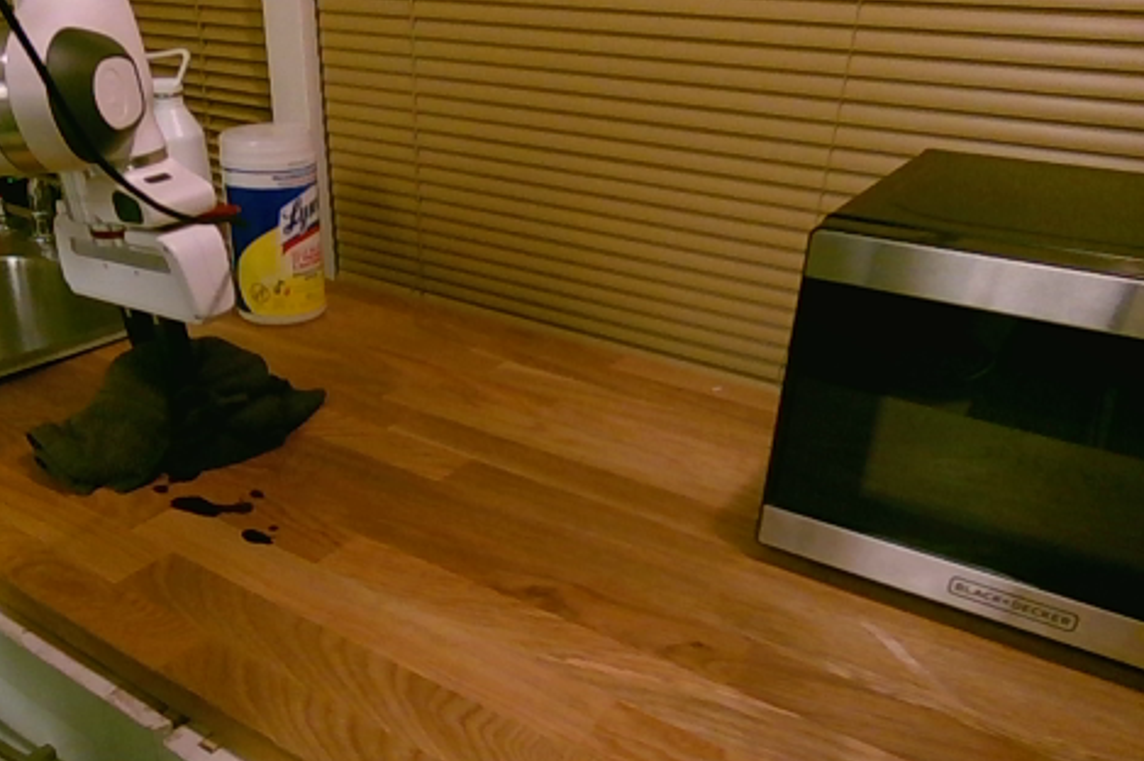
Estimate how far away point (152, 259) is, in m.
0.756
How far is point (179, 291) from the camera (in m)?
0.746
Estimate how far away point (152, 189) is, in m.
0.717
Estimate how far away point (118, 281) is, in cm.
79.8
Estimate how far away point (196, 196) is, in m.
0.727
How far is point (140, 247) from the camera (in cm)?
75.9
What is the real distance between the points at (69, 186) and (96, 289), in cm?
11.0
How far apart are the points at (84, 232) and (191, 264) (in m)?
0.139
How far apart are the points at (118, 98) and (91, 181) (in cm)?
8.9
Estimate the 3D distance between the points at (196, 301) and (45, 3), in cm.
21.4
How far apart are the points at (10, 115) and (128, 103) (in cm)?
8.1
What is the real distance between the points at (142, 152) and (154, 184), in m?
0.037
